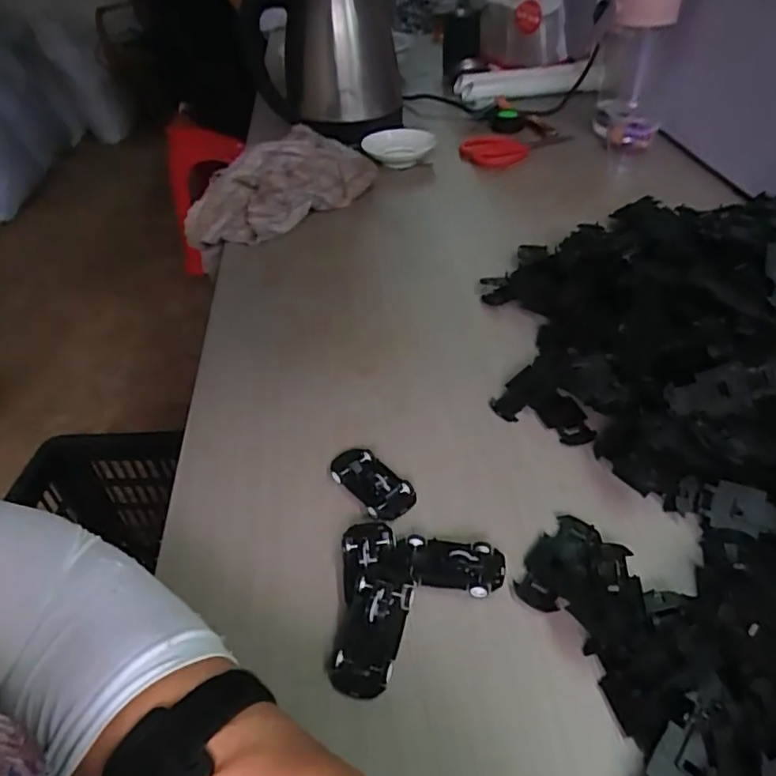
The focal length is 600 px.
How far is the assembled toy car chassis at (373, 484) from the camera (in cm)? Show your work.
Edge pixels: (342, 452), (405, 514)
True span ≈ 5.7 cm
Span in the image = sqrt((405 - 342)^2 + (514 - 452)^2) = 88 px
Distance from the camera = focal length * true span / span in the image = 600 * 5.7 / 88 = 38.9 cm
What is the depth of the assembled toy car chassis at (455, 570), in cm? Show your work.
Edge pixels: (411, 563), (505, 572)
True span ≈ 5.3 cm
Span in the image = sqrt((505 - 411)^2 + (572 - 563)^2) = 94 px
Distance from the camera = focal length * true span / span in the image = 600 * 5.3 / 94 = 33.8 cm
